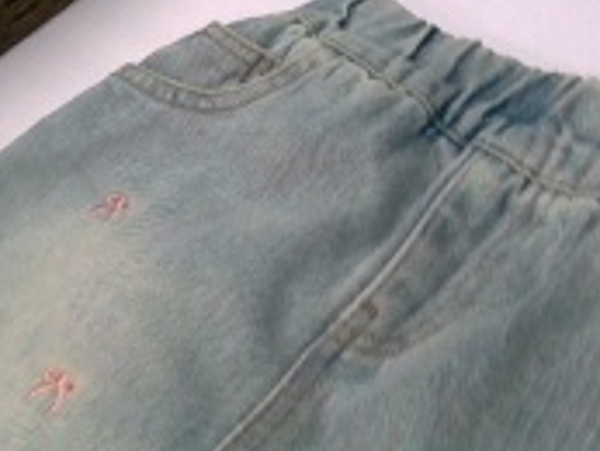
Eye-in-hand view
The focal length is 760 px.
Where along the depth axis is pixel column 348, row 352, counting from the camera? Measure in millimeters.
around 231 millimeters
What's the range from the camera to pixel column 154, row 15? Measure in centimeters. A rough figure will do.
around 40 centimeters
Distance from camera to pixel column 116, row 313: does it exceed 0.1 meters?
yep
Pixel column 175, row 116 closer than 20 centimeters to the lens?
nope
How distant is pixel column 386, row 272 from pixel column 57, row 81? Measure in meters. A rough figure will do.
around 0.23 meters
